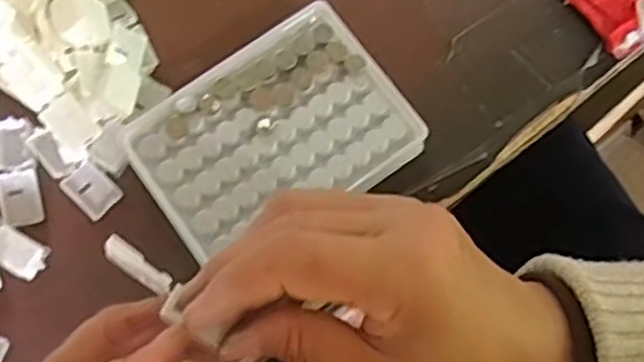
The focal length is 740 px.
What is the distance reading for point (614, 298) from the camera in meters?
0.278

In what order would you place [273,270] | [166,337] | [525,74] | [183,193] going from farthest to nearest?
1. [525,74]
2. [183,193]
3. [166,337]
4. [273,270]

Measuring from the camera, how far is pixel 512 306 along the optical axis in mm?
262

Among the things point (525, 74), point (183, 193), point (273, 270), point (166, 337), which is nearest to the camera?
point (273, 270)

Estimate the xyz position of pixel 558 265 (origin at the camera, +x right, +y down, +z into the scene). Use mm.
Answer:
(96, 34, 298)

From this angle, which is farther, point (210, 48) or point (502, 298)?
point (210, 48)

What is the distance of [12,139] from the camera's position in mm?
397

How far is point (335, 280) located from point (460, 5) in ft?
0.791

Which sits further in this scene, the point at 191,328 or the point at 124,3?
the point at 124,3

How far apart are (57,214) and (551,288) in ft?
0.817

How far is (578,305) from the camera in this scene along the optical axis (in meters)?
0.277

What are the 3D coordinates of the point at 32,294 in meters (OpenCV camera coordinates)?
(-0.147, 0.057, 0.379)

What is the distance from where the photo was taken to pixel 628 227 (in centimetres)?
53.0

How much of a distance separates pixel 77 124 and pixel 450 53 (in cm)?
20.3

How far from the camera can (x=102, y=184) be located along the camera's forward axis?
1.276 ft

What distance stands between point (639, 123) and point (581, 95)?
0.683 metres

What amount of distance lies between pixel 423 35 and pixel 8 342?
10.66 inches

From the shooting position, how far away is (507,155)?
1.304ft

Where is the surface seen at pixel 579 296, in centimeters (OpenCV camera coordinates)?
(9.8, 4.4, 27.9)

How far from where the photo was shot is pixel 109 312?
10.86 inches

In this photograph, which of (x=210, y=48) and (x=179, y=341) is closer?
(x=179, y=341)

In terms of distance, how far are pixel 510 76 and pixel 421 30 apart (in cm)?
5.6

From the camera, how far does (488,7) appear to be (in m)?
0.419
